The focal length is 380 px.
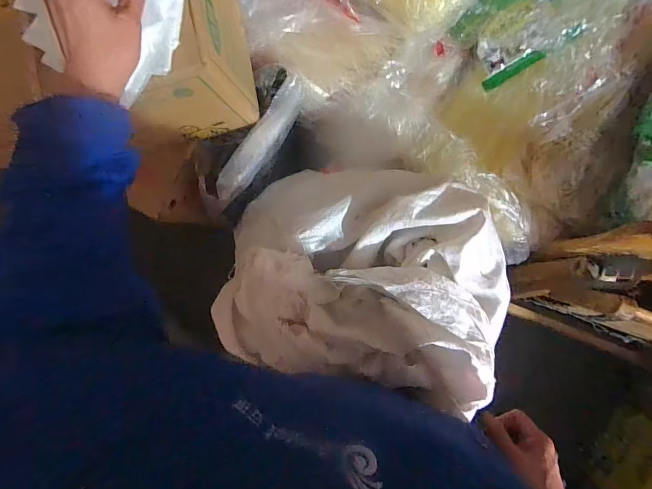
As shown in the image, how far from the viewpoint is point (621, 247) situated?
504mm

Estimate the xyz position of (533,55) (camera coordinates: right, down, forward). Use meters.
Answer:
(0.337, -0.307, 0.608)

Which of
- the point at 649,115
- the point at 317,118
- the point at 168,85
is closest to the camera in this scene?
the point at 168,85

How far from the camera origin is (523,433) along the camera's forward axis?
0.435 metres

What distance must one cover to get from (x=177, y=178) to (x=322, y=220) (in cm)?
28.8

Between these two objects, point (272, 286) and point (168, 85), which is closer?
point (168, 85)

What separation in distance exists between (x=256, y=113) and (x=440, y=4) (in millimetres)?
330

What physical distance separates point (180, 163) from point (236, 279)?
0.844ft

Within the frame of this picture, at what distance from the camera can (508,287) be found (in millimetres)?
593

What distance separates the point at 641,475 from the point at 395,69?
116.9cm

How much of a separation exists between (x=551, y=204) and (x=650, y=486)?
2.850 ft

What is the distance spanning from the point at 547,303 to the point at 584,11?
0.552m

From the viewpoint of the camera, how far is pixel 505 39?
62.5 cm

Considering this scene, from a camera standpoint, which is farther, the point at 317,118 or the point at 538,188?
the point at 317,118

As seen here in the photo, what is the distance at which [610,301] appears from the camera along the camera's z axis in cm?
59.4

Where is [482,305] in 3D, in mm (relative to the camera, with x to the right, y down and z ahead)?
(236, 93, 568)

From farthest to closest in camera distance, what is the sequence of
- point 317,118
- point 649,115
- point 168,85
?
point 317,118 > point 649,115 > point 168,85

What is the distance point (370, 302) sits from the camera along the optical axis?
25.62 inches

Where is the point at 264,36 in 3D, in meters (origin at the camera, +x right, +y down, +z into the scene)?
(-0.111, -0.373, 0.675)

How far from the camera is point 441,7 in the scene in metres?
0.571

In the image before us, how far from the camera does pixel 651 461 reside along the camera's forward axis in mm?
948

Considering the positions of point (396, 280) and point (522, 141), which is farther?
point (522, 141)

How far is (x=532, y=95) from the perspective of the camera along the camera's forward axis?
2.052 feet
